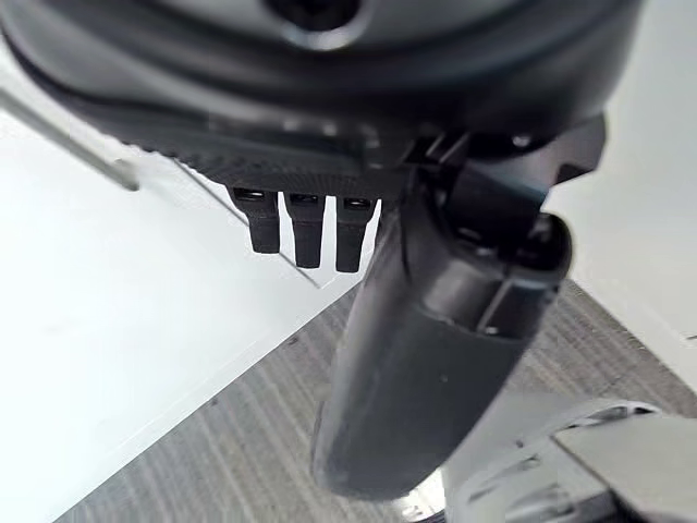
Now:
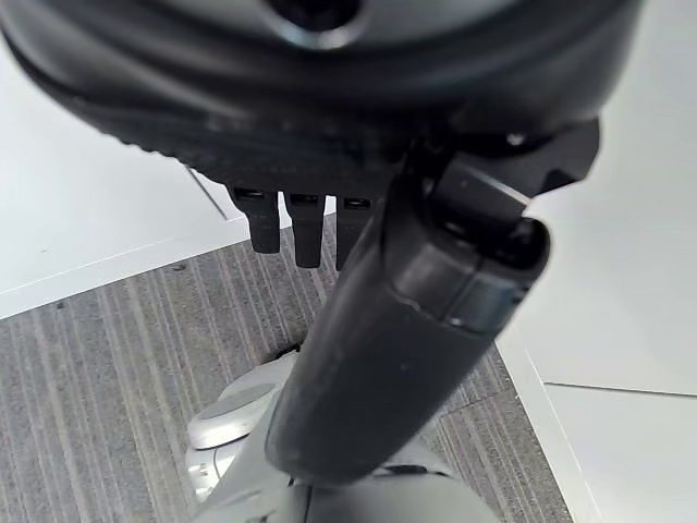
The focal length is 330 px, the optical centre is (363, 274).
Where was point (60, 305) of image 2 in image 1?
[214, 401]
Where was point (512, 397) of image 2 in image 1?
[651, 365]
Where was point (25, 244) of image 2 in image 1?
[184, 361]
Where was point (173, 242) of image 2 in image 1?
[283, 321]
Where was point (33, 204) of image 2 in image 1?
[185, 328]
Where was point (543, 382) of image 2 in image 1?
[680, 340]
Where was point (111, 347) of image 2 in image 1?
[262, 424]
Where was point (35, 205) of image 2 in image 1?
[186, 329]
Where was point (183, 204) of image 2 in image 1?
[284, 288]
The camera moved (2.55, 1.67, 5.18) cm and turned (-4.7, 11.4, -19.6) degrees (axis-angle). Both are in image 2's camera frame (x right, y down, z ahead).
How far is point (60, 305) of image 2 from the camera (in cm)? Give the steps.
Match in image 1: (214, 401)
Lens distortion: small
With the camera's turn undone = (214, 401) rotated by (4.7, -11.4, 19.6) degrees = (97, 311)
Disparity in x = 97 - 60 = 37 px
Pixels from centre = 97 - 363 = -266 px
Depth = (focal length · move right - pixels from centre · move ahead) / disparity = (330 · 2.55 - (-266) · 5.18) / 37 = (841.5 - (-1377.88)) / 37 = 2219.38 / 37 = 60.0 cm
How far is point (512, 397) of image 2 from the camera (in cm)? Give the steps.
Match in image 1: (651, 365)
Lens distortion: small
With the camera's turn undone = (651, 365) rotated by (4.7, -11.4, 19.6) degrees = (513, 395)
Disparity in y = 395 - 397 = -2 px, too small to triangulate
Depth ≈ 62.8 cm
